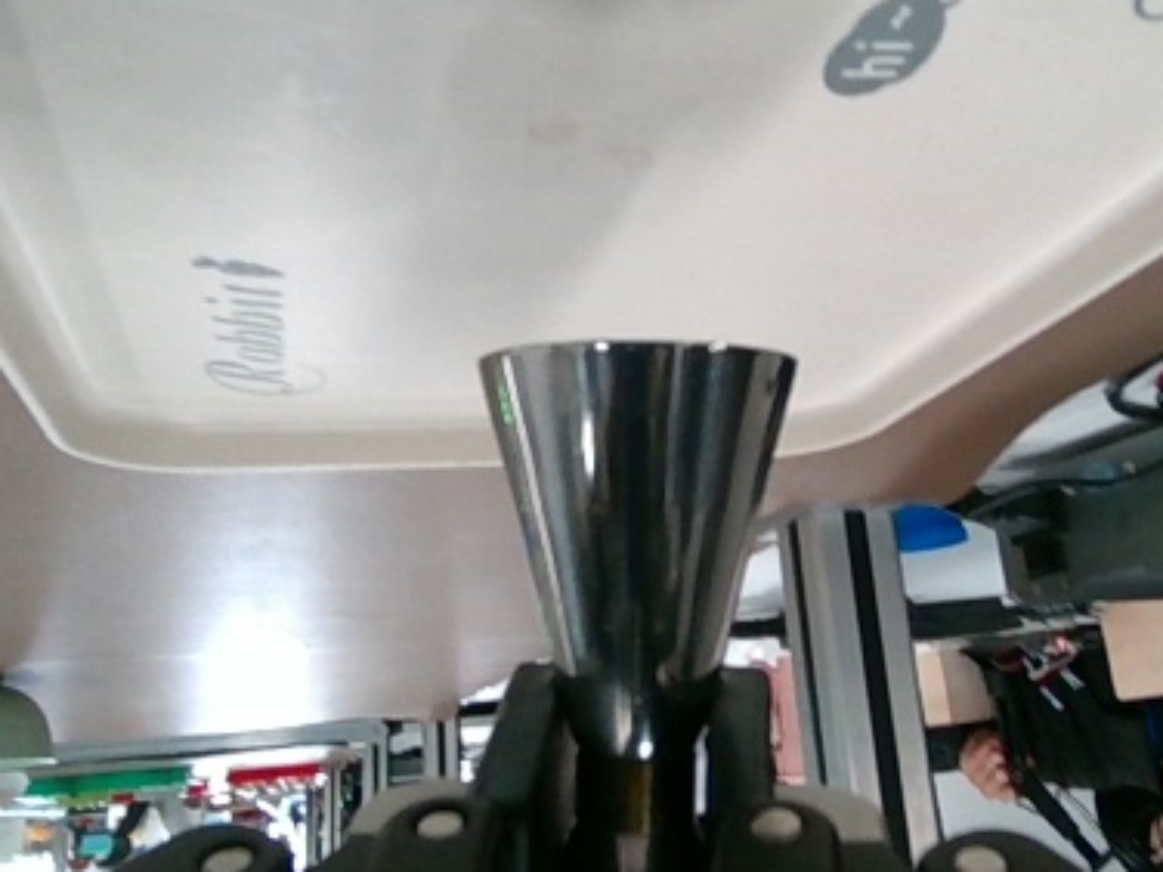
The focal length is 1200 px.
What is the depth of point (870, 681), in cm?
48.1
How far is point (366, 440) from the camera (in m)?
0.34
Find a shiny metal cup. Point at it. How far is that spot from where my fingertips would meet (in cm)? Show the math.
Where the fingertips would meet: pixel (636, 781), depth ≈ 16.4 cm
Shiny metal cup: pixel (635, 440), depth ≈ 14.4 cm
Ahead = object depth − fingertip depth = 14.4 − 16.4 = -2.0 cm
Right of the fingertips ≈ 0.1 cm
Down from the fingertips ≈ -4.9 cm
Distance = √(ahead² + right² + down²) = √((-2.0)² + 0.1² + (-4.9)²) = 5.3 cm
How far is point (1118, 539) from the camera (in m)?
0.48
